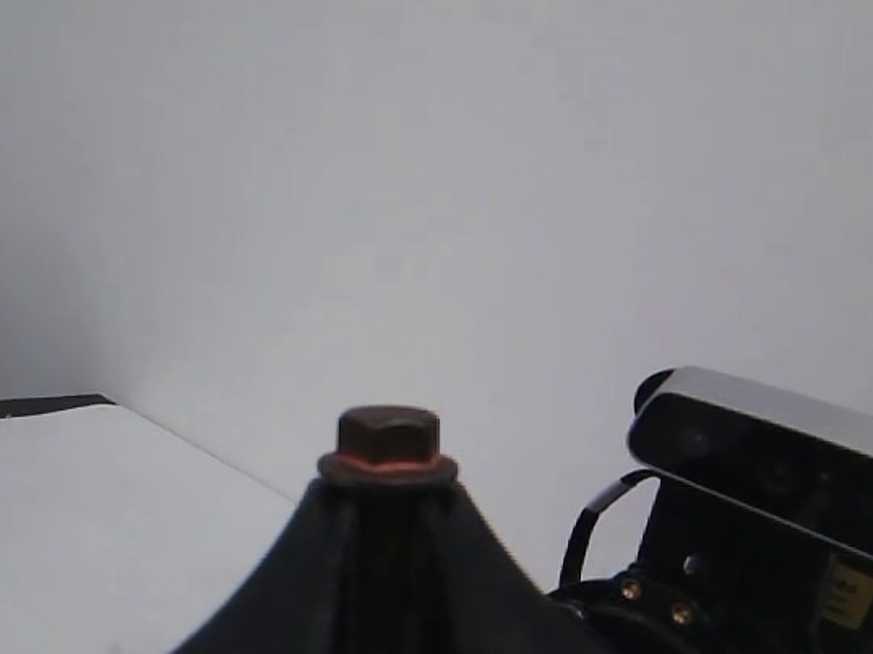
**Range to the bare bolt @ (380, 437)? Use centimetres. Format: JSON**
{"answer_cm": 10.8}

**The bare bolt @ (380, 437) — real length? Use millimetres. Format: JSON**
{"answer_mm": 14}

